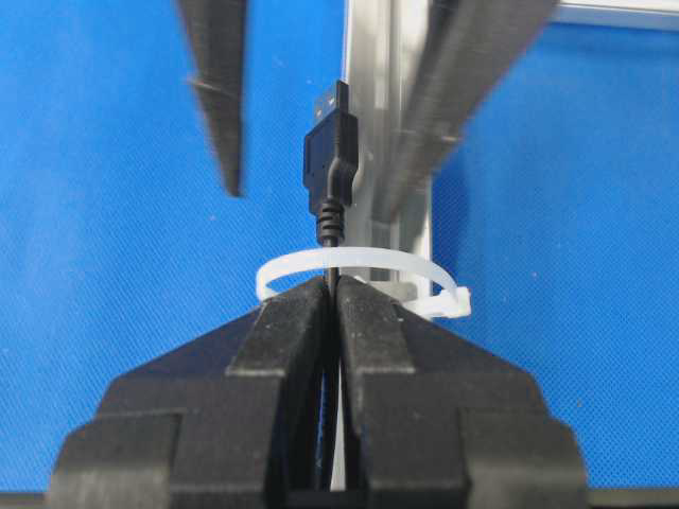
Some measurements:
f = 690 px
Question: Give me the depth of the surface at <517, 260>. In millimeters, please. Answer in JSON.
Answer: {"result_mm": 244}

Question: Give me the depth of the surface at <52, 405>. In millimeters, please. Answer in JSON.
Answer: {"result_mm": 214}

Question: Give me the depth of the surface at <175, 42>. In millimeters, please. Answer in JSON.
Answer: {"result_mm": 273}

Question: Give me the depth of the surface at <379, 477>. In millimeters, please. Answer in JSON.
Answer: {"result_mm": 69}

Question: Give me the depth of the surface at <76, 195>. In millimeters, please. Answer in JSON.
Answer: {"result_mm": 244}

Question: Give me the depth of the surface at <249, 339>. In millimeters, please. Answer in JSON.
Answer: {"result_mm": 104}

